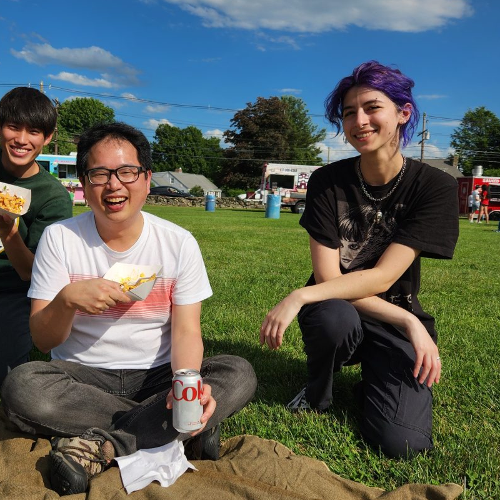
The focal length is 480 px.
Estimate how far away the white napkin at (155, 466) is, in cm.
203.9
